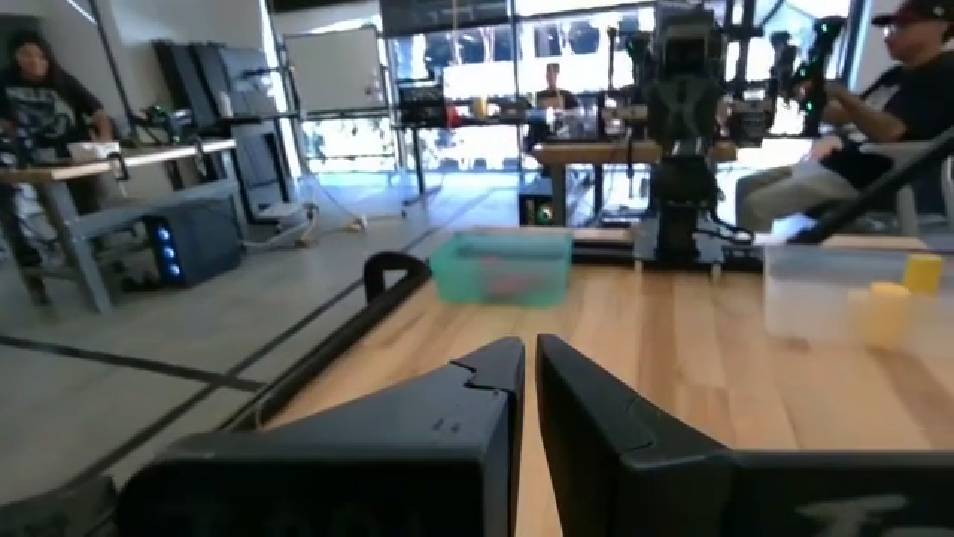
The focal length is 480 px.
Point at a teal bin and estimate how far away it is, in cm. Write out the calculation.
Location: (495, 267)
Endpoints: (431, 267), (568, 270)
Size in the image = sqrt((568 - 431)**2 + (270 - 267)**2) = 137 px
Real size ~ 18.4 cm
Distance = focal length * real size / size in the image = 480 * 18.4 / 137 = 64.5 cm
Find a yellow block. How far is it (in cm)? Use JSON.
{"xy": [926, 263], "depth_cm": 48.4}
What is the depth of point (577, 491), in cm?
7.3
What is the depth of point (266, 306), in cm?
292.2
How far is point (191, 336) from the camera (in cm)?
262.8
